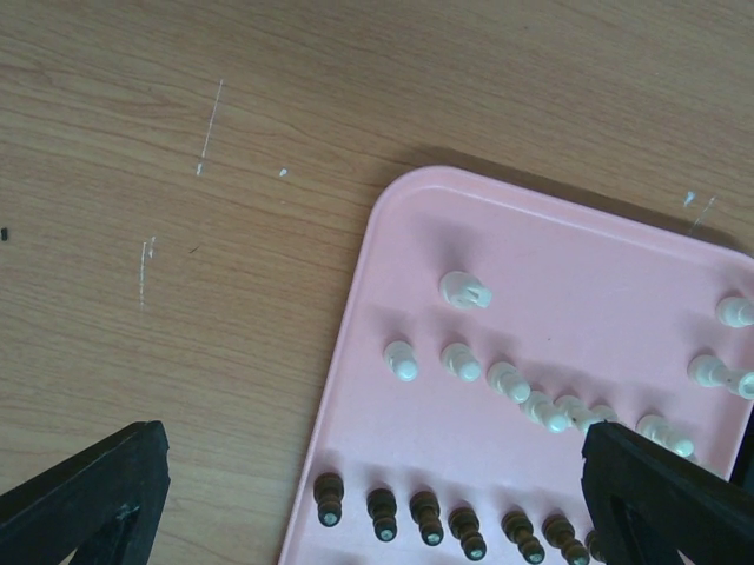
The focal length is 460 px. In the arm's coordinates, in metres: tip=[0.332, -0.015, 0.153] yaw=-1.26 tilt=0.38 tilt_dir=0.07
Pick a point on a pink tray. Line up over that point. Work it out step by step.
Pink tray: at (601, 312)
Where the gripper would land: (350, 336)
Gap right in the image ≈ 0.132 m
Gap up in the image ≈ 0.010 m
Image right, in the arm's axes = (cos(yaw), sin(yaw)) = (cos(-1.26), sin(-1.26)) = (0.306, -0.952)
Image up, in the arm's axes = (-sin(yaw), cos(yaw)) = (0.952, 0.306)
Move = gap right · image right + gap up · image up = 0.132 · (0.306, -0.952) + 0.010 · (0.952, 0.306) = (0.050, -0.123) m
Goal = tip + move = (0.332, -0.015) + (0.050, -0.123) = (0.382, -0.138) m
Length of the move = √(0.050² + (-0.123)²) = 0.133 m
Lined up to begin with (within 0.02 m)? 0.133 ≥ 0.02, so no
